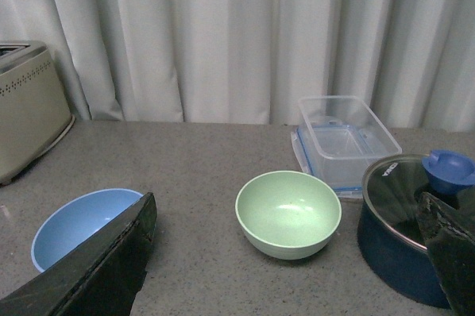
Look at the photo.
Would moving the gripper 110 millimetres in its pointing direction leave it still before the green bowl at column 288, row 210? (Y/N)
Y
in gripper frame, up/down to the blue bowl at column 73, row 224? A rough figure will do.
240 millimetres down
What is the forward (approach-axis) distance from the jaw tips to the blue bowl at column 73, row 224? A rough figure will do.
213 millimetres
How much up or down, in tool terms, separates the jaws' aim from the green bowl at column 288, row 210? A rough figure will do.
261 millimetres down
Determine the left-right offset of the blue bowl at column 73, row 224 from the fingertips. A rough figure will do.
243 millimetres left
